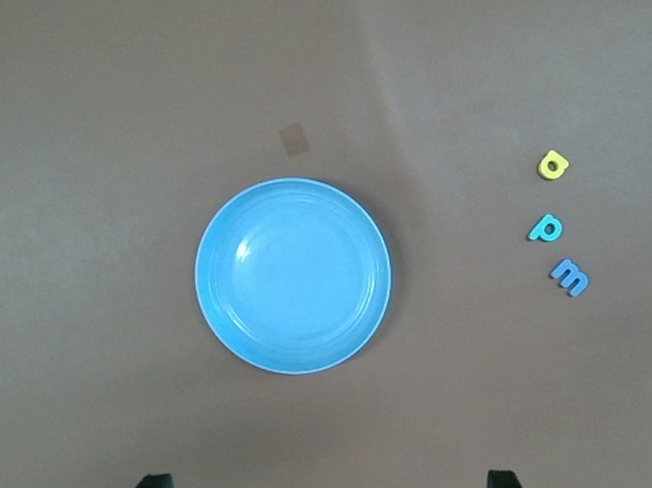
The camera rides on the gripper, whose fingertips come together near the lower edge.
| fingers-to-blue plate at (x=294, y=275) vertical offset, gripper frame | up by 1.4 inches |
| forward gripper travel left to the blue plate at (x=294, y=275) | 15.4 inches |
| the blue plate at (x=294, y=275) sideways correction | left by 2.6 inches |
